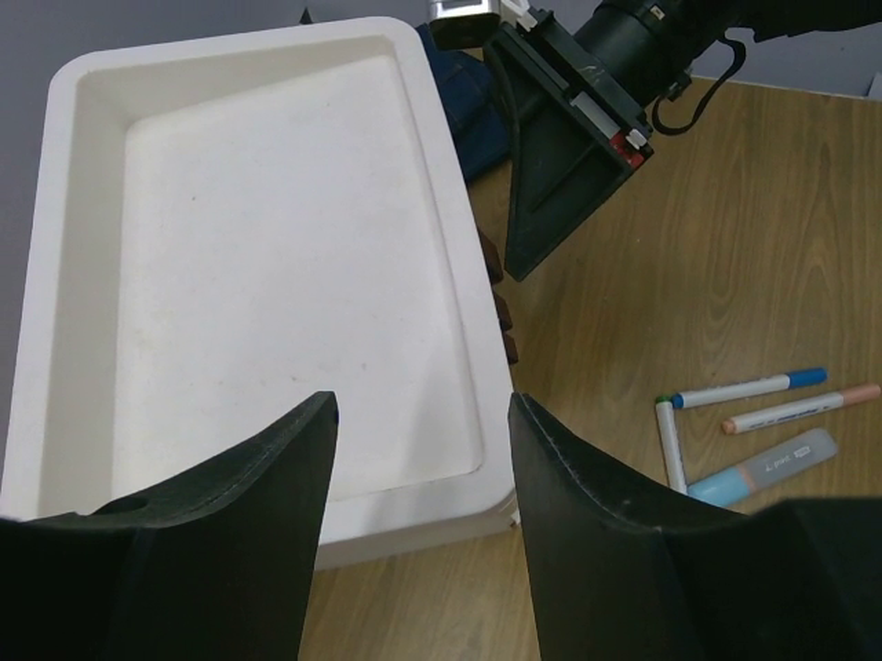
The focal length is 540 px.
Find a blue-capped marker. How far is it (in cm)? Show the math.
Pixel: (806, 378)
Endpoints: (671, 403), (826, 374)
Span in pixels = √((826 - 671)² + (403 - 374)²) = 158 px
True span ≈ 12.5 cm
Depth = focal length × true span / span in pixels = 540 × 12.5 / 158 = 42.7 cm
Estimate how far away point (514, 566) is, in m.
0.421
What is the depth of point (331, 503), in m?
0.201
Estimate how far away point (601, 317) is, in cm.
48.4
